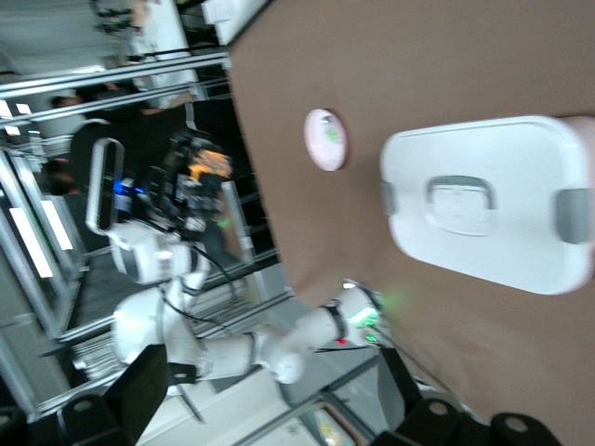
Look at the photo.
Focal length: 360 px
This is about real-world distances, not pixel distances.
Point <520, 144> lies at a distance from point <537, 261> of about 15.5 cm.
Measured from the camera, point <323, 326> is 115.3 cm away.
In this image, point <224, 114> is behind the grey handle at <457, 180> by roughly 145.2 cm.
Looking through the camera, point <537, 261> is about 46.6 cm away.
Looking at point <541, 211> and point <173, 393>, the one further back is point <173, 393>.
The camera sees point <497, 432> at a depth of 9.4 cm.
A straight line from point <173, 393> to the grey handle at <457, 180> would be 71.1 cm long.
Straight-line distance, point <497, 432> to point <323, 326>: 109.3 cm.
